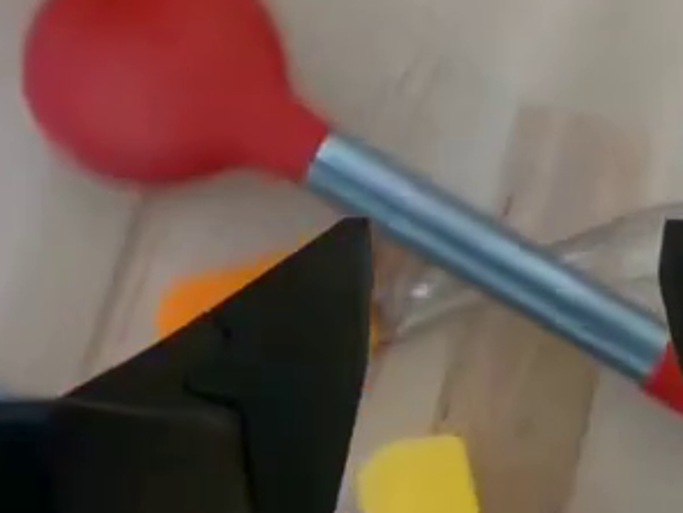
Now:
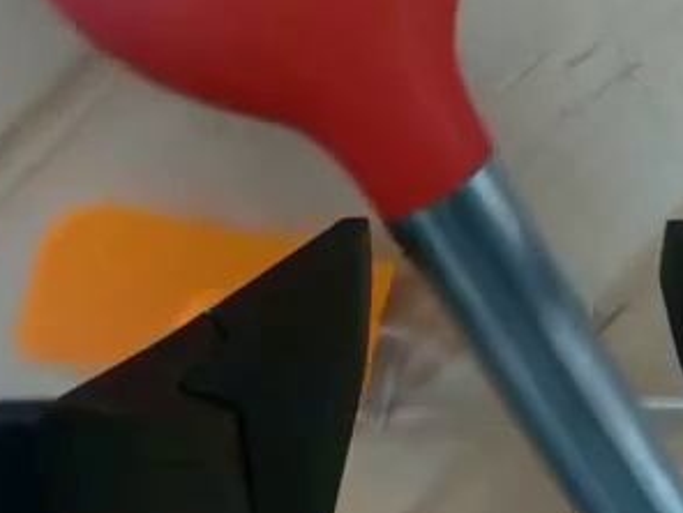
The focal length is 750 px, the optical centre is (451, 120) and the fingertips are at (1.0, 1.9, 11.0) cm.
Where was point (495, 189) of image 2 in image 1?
[356, 143]
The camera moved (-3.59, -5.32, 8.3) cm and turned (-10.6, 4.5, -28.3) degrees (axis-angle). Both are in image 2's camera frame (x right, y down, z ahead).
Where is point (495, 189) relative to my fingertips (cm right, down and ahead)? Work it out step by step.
Match in image 1: (356, 143)
Lens distortion: small
With the camera's turn undone = (356, 143) rotated by (10.6, -4.5, 28.3) degrees = (330, -56)
Shift in y = -56 - 189 = -245 px
Pixels from centre = -56 - 120 = -176 px
Depth = (focal length × move down - pixels from centre × move ahead) / shift = (750 × (-5.32) - (-176) × 8.3) / (-245) = (-3990 - (-1460.8)) / (-245) = -2529.2 / (-245) = 10.3 cm
Right of the camera = (x - centre x) × depth / focal length = (495 - 451) × 10.3 / 750 = 0.6 cm
Down from the camera = (y - centre y) × depth / focal length = (189 - 120) × 10.3 / 750 = 0.9 cm
From the fingertips = (right, down, depth) - fingertips = (0.6, 0.9, 10.3) - (1.0, 1.9, 11.0) = (-0.4, -1.0, -0.7) cm
Is that point where the fingertips would close? maybe
